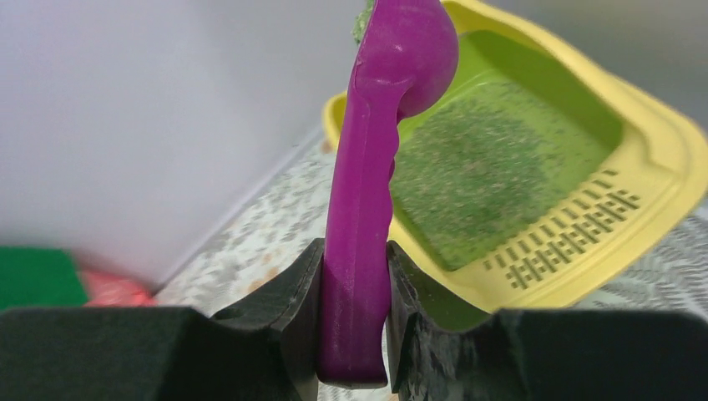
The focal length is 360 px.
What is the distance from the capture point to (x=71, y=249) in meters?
0.641

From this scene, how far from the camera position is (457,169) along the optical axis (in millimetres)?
482

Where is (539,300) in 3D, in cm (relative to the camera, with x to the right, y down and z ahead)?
(14.7, 7.7, 29.0)

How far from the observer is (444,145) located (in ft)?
1.681

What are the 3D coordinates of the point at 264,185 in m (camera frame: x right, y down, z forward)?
(-0.187, -0.038, 0.724)

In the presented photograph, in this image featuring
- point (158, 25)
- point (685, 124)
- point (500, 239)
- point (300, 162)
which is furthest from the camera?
point (300, 162)

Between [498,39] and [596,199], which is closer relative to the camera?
[596,199]

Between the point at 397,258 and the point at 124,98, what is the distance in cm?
57.6

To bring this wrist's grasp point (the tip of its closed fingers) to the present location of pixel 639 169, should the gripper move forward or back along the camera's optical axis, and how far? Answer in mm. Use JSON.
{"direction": "forward", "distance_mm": 137}

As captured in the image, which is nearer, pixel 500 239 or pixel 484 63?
pixel 500 239

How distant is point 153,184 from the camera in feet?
2.088

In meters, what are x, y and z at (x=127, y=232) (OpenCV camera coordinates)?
(-0.431, 0.052, 0.670)

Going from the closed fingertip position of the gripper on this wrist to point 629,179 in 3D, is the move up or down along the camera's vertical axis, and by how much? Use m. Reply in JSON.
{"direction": "up", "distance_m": 0.039}

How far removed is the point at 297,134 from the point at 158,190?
0.898 ft

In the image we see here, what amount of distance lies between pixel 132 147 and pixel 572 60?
61.8cm

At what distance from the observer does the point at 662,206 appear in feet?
0.886

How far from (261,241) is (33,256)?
0.358 m

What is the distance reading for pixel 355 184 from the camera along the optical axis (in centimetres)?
13.0

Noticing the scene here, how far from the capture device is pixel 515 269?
0.307 meters

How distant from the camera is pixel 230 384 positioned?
4.6 centimetres

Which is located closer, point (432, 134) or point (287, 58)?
point (432, 134)

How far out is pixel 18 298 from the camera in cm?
56.0

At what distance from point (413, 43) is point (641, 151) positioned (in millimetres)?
257

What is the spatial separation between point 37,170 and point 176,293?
316 millimetres

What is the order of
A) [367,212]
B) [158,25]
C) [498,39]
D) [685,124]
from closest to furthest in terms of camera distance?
1. [367,212]
2. [685,124]
3. [498,39]
4. [158,25]

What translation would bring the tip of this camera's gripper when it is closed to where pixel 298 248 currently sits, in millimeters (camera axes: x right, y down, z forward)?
(-96, 54, 447)

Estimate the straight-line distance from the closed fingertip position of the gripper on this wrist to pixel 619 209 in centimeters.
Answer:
24.9
